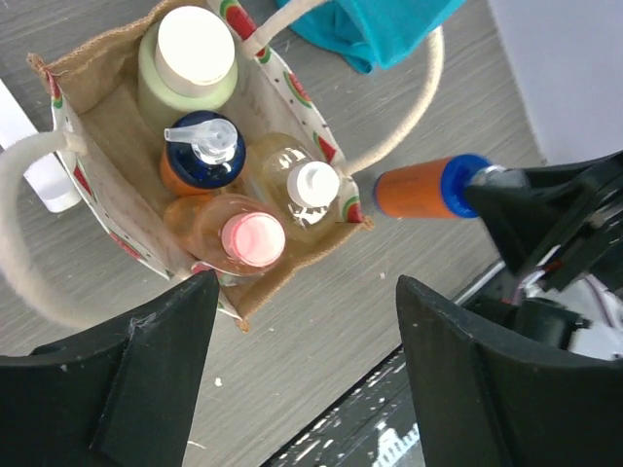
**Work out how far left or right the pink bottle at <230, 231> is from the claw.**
1.8 inches to the left.

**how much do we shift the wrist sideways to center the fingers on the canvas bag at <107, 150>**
7.5 inches to the left.

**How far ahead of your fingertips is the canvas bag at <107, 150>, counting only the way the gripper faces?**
Around 8.1 inches.

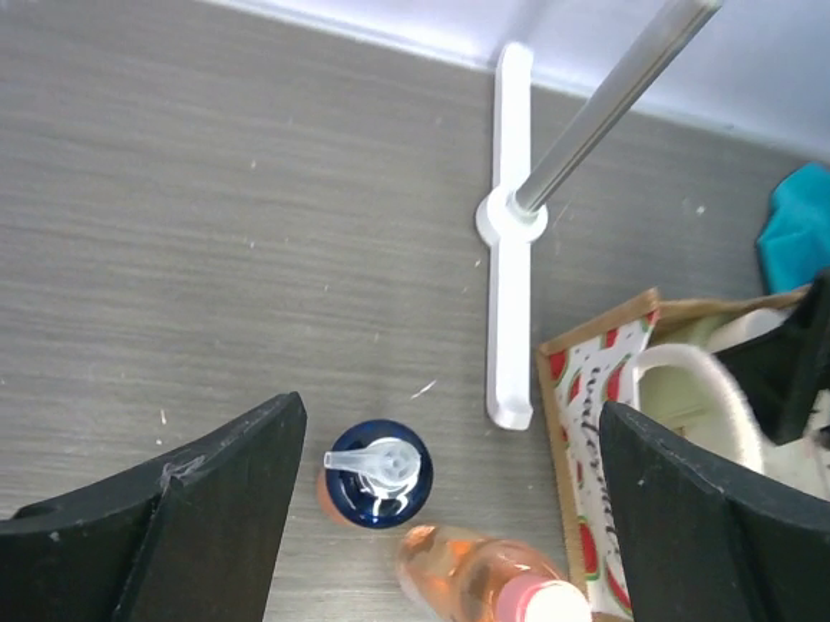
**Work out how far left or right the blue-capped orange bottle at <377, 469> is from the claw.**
1.4 inches to the left.

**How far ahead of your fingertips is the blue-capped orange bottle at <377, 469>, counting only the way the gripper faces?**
Around 1.4 inches.

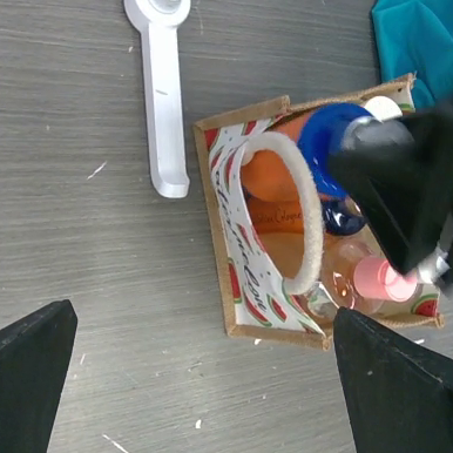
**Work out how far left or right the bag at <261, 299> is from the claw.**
1.8 inches to the right.

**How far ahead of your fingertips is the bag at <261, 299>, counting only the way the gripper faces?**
Around 5.7 inches.

